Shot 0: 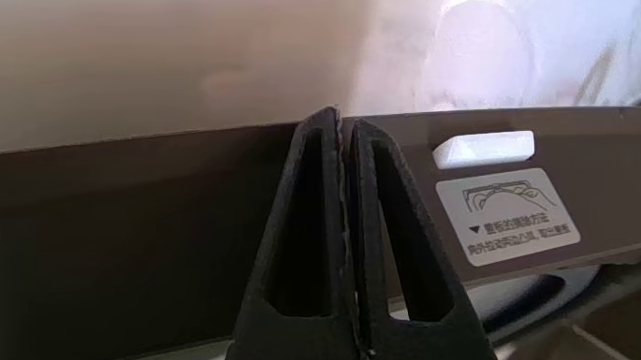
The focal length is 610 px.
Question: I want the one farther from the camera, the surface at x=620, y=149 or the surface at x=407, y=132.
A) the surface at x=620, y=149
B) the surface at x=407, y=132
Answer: A

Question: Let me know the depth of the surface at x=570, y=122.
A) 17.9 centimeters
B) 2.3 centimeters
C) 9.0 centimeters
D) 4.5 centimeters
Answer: A

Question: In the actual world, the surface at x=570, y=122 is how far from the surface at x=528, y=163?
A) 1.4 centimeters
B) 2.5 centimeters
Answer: B

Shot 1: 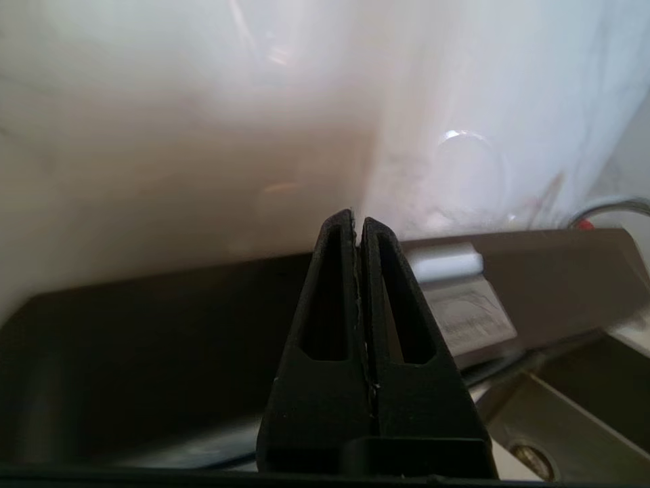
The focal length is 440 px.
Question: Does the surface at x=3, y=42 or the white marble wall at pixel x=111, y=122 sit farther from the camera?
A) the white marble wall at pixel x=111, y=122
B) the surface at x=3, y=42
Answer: A

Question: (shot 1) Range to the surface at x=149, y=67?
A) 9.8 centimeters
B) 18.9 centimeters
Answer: B

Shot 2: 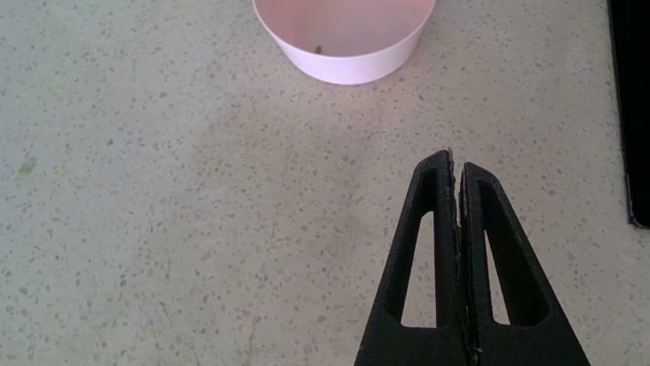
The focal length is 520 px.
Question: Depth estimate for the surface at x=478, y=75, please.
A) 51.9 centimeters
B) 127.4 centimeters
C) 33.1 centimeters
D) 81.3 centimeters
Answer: C

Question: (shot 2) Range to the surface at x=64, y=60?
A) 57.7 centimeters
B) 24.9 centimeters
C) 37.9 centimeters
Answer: C

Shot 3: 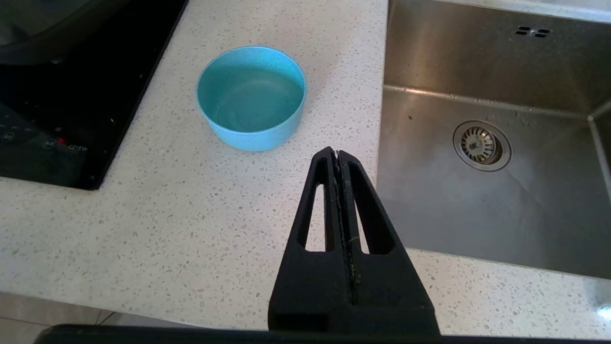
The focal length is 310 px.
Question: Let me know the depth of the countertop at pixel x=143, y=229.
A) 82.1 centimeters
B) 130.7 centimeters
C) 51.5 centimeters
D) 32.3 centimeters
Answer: D

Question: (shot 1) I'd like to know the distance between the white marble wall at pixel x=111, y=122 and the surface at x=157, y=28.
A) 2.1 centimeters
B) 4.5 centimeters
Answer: B

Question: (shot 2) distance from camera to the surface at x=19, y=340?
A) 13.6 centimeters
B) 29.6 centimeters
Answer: B

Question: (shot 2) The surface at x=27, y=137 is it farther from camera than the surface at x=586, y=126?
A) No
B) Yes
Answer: B

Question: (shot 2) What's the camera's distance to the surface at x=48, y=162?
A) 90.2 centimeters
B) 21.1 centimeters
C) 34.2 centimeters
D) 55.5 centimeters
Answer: C

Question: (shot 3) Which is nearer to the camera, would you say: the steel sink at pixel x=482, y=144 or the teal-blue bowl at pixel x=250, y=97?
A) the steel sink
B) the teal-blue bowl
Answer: B

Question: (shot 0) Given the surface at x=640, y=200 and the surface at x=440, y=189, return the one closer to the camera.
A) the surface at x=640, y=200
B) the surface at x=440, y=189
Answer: B

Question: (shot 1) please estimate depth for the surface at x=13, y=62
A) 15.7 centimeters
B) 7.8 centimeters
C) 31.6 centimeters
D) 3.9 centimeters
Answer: A

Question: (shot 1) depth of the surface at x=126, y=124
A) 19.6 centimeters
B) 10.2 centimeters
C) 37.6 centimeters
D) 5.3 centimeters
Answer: A

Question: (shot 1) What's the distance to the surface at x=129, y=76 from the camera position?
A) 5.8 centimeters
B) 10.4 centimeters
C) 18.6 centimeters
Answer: C

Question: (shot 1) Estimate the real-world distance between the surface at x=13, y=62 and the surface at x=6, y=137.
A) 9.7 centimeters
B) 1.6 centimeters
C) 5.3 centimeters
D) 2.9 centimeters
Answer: D

